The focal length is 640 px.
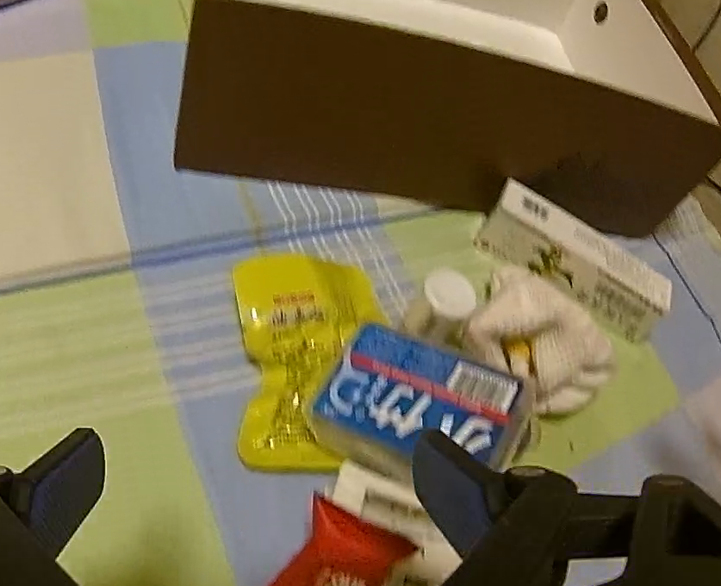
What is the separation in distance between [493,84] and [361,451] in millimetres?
189

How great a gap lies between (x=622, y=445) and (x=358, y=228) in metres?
0.199

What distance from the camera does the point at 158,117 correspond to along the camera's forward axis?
363 millimetres

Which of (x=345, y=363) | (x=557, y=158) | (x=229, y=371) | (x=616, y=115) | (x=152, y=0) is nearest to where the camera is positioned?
(x=345, y=363)

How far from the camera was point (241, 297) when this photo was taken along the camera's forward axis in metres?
0.293

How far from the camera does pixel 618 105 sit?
327 millimetres

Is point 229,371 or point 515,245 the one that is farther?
point 515,245

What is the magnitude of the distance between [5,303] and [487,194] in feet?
0.924

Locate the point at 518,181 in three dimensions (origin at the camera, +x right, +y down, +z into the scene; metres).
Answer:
(0.098, -0.067, 0.380)

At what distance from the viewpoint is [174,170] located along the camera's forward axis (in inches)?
13.62

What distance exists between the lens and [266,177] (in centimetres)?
35.9

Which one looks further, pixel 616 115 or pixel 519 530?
pixel 616 115

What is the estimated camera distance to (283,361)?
0.973ft

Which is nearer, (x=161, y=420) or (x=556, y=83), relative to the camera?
(x=161, y=420)

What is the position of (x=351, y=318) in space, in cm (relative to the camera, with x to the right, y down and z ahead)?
(-0.5, 1.2, 31.8)

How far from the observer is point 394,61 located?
0.293m

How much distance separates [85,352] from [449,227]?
225 mm

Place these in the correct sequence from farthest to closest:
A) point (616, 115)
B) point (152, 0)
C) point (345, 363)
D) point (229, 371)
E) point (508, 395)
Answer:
point (152, 0), point (616, 115), point (229, 371), point (345, 363), point (508, 395)

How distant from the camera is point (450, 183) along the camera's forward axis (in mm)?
378

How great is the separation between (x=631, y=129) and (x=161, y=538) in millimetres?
326

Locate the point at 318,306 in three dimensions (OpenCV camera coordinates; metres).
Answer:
(-0.020, 0.006, 0.305)

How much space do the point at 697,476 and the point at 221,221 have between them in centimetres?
32.3

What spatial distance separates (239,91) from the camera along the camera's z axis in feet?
0.988
